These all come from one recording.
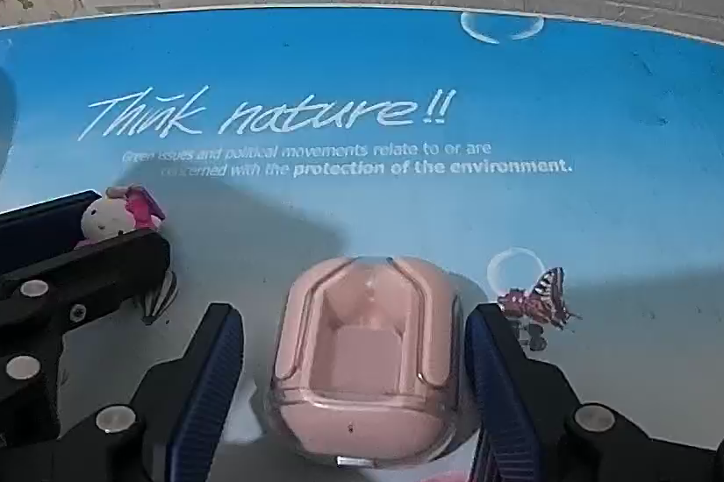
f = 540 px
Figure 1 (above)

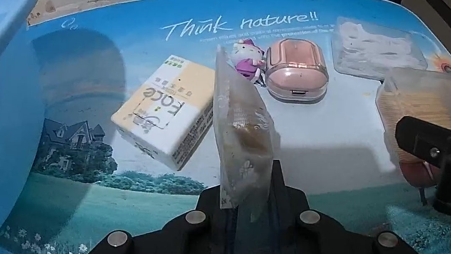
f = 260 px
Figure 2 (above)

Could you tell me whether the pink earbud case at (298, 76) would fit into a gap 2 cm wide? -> No.
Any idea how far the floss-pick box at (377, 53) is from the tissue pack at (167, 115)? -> The distance is about 16.1 cm.
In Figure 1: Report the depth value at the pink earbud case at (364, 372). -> Looks like 10.2 cm.
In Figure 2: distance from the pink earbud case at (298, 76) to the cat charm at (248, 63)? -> They're about 3.7 cm apart.
